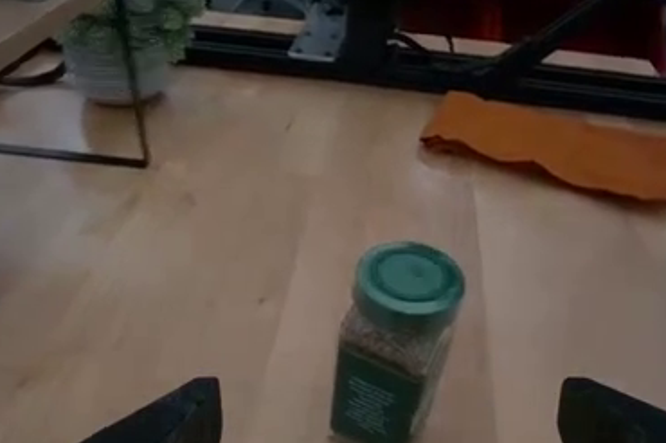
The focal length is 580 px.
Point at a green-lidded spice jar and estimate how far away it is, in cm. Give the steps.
Location: (411, 280)
Opposite edges: (339, 335), (441, 365)
Size in pixels = √((441 − 339)² + (365 − 335)²) = 106 px
True size ≈ 4.4 cm
Depth = focal length × true size ÷ size in pixels = 580 × 4.4 ÷ 106 = 24.1 cm
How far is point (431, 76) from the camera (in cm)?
61.8
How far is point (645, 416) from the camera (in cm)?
8.7
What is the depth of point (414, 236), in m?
0.435
